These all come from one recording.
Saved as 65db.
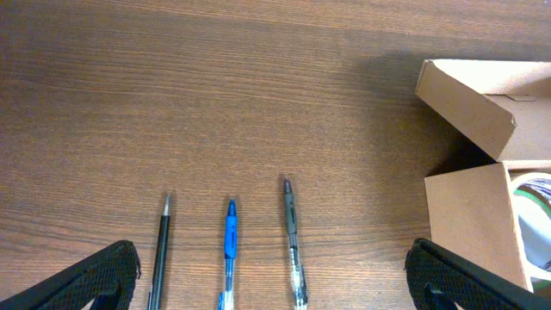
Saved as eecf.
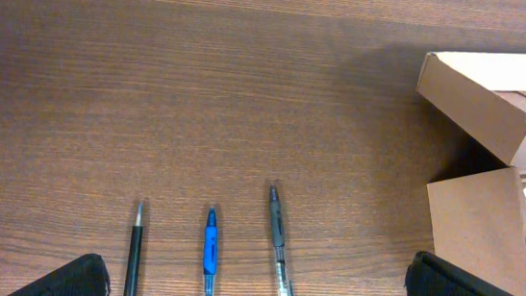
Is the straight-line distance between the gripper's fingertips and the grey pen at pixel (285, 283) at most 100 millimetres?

no

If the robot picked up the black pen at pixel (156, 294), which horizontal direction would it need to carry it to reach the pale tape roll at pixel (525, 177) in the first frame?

right

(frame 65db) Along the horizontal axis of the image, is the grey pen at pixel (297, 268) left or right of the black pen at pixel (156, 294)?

right

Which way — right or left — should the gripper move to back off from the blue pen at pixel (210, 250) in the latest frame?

right

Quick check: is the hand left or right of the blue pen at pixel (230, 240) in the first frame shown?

right

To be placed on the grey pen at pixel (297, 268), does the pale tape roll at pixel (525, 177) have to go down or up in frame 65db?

down

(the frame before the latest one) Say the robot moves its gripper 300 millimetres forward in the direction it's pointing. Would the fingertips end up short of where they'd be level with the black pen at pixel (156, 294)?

no

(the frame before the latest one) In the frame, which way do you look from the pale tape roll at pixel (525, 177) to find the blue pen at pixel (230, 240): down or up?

down

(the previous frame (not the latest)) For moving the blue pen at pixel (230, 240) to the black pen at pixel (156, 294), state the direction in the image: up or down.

down

